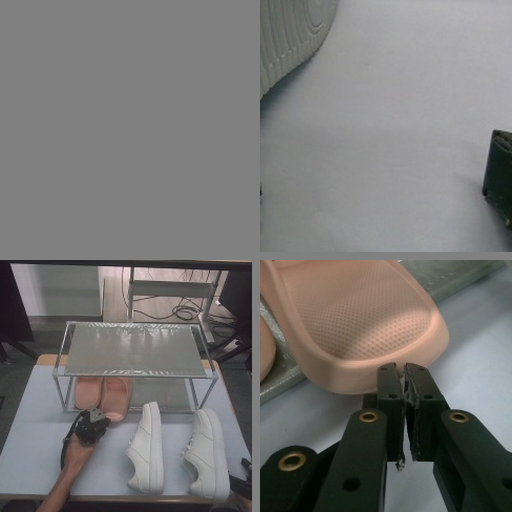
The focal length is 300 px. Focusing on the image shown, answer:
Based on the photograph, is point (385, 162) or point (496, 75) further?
point (496, 75)

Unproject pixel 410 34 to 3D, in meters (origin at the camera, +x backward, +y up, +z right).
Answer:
(-0.179, 0.053, 0.013)

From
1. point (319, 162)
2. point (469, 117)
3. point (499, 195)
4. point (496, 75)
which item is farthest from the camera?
point (496, 75)

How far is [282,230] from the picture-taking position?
0.308 ft

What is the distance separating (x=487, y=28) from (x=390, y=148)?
11.1 centimetres

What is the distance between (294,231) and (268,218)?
0.011 meters

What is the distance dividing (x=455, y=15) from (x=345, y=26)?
7.0 centimetres

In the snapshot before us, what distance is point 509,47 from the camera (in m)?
0.175

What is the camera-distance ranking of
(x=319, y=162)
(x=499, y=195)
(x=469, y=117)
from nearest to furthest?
1. (x=499, y=195)
2. (x=319, y=162)
3. (x=469, y=117)

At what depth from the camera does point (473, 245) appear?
0.097 metres

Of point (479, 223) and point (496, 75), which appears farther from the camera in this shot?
point (496, 75)

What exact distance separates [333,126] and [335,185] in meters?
0.029

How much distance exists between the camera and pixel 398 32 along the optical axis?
7.11 inches

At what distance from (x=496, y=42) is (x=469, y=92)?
48 millimetres

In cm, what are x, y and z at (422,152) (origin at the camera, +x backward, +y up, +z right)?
(-12.0, -1.1, 1.4)

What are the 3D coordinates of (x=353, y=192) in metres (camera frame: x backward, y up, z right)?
(-0.106, -0.024, -0.012)

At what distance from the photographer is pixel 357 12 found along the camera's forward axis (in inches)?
7.66

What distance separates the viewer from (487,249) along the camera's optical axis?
0.096 metres

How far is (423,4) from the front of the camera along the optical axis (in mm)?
205

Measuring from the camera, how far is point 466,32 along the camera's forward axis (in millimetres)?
184

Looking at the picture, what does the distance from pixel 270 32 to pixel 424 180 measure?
0.080m

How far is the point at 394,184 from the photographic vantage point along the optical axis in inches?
4.31

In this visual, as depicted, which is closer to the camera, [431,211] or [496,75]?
[431,211]
